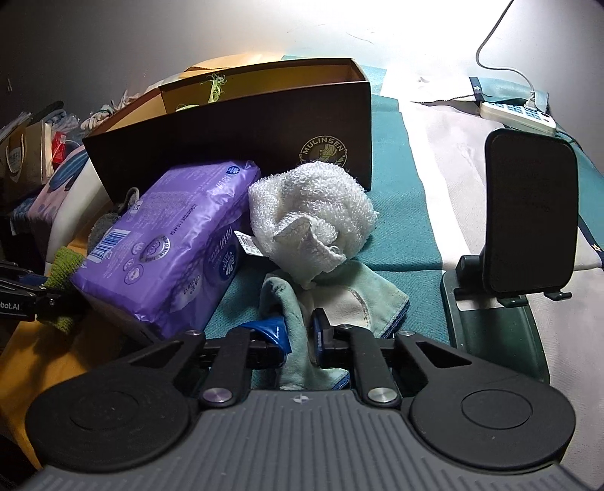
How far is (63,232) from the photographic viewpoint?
328 millimetres

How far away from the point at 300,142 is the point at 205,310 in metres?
0.159

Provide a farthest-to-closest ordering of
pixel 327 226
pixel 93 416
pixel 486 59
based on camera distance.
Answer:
pixel 486 59, pixel 327 226, pixel 93 416

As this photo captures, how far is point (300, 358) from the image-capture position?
11.9 cm

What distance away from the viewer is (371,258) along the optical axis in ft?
0.699

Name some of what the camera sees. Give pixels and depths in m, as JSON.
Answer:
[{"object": "power strip", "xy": [517, 115], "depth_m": 0.367}, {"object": "pale green cloth", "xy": [362, 298], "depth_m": 0.177}, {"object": "white towel", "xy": [310, 215], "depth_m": 0.163}, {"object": "purple pack", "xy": [170, 246], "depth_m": 0.156}, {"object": "black phone stand", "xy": [529, 212], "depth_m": 0.106}]

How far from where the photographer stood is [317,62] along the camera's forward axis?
1.154 feet

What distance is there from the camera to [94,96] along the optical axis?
2.264 ft

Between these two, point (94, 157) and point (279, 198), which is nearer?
point (279, 198)

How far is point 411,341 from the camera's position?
0.272ft

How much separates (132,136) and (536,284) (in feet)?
1.104

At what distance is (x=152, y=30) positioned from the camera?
523 millimetres

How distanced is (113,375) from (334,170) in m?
0.167

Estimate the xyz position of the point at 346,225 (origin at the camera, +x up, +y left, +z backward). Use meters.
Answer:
(0.012, -0.026, -0.166)

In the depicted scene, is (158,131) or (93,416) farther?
(158,131)

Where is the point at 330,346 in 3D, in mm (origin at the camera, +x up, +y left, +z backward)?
(-36, -10, -94)

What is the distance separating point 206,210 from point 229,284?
6.2 cm

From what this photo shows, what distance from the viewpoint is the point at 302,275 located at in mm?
175
